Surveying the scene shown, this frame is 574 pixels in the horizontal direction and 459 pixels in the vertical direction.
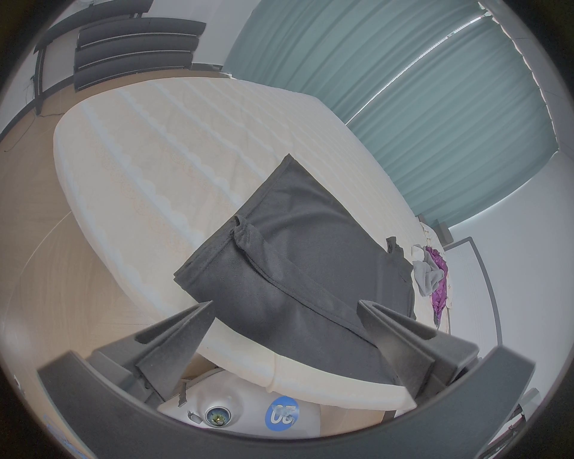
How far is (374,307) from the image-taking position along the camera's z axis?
0.076 meters

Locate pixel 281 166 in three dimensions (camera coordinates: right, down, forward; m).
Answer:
(-0.010, -0.122, 0.286)

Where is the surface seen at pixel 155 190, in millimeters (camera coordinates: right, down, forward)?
(-151, -45, 144)

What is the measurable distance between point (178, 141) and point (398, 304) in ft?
1.995

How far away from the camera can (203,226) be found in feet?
0.539

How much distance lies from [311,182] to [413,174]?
1.680 metres

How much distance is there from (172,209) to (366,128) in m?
1.745

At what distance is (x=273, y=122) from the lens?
1.218ft

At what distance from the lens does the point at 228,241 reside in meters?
0.169

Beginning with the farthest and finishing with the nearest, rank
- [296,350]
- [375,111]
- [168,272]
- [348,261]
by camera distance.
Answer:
[375,111], [348,261], [296,350], [168,272]

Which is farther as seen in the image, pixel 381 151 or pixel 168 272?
pixel 381 151

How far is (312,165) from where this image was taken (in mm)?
373

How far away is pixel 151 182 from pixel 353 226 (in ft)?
1.259

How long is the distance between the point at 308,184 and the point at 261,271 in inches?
8.14

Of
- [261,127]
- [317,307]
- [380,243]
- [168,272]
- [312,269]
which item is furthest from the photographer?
[380,243]

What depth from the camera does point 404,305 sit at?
0.372 meters

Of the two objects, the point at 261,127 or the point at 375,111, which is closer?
the point at 261,127

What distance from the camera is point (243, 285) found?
0.160 metres

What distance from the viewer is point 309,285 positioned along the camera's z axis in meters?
0.204

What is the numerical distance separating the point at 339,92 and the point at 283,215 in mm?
1691

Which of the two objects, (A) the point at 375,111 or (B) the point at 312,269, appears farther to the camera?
(A) the point at 375,111

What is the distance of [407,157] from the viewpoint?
1.226m

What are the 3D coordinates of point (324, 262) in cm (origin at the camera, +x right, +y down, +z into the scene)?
(6.1, 5.3, 24.5)
